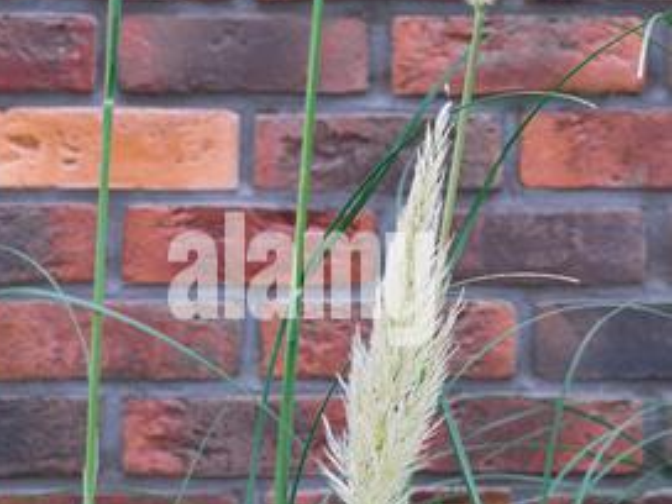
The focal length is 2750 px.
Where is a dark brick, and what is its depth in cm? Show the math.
Position in the image: (238, 55)
Opposite edges: (122, 55), (366, 55)
Size in pixels = 366 - 122 = 244 px
Real size ≈ 21.0 cm
Depth = focal length × real size / size in pixels = 2750 × 21.0 / 244 = 236.7 cm
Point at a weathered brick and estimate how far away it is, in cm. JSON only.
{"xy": [134, 149], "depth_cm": 235.5}
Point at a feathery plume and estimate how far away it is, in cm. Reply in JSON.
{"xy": [401, 361], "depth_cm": 182.6}
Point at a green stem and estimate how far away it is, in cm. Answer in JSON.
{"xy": [100, 349], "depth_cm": 196.3}
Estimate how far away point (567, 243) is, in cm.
239.3
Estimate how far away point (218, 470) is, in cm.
236.6
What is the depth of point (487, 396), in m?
2.385
